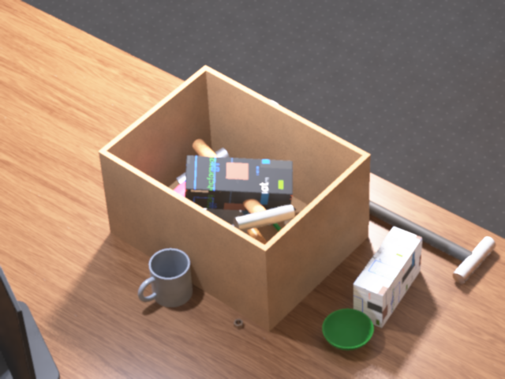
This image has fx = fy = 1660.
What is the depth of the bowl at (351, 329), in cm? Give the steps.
Real span ≈ 9.1 cm
Edge pixels: (322, 329), (372, 329)
Span in the image = 372 − 322 = 50 px
Depth = focal length × real span ÷ span in the image = 1660 × 9.1 ÷ 50 = 302.1 cm
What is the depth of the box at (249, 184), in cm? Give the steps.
Real span ≈ 19.4 cm
Edge pixels: (186, 181), (292, 187)
Span in the image = √((292 − 186)² + (187 − 181)²) = 106 px
Depth = focal length × real span ÷ span in the image = 1660 × 19.4 ÷ 106 = 303.8 cm
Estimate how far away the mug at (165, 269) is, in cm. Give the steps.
Real span ≈ 10.5 cm
Edge pixels: (165, 249), (165, 305)
Span in the image = 305 − 249 = 56 px
Depth = focal length × real span ÷ span in the image = 1660 × 10.5 ÷ 56 = 311.2 cm
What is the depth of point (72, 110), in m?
3.471
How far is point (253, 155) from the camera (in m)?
3.277
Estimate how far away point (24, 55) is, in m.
3.599
